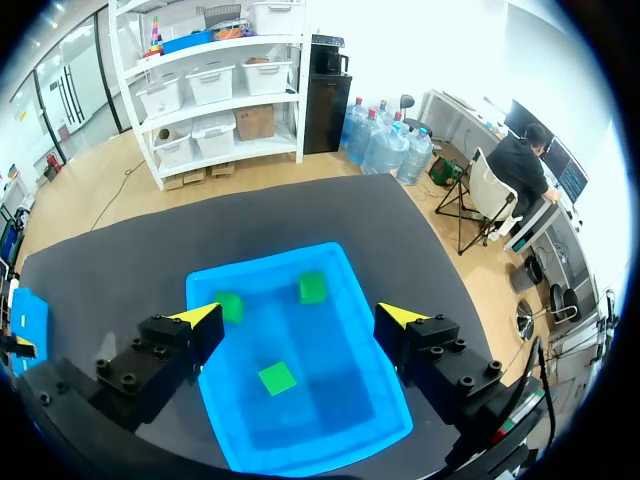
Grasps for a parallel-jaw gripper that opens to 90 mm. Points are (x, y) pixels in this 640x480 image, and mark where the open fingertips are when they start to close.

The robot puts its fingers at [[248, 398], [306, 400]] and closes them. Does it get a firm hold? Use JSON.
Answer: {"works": false, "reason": "slips"}

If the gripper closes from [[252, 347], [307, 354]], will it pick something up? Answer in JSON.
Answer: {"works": false, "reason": "slips"}

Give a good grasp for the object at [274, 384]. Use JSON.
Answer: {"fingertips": [[257, 387], [298, 367]]}

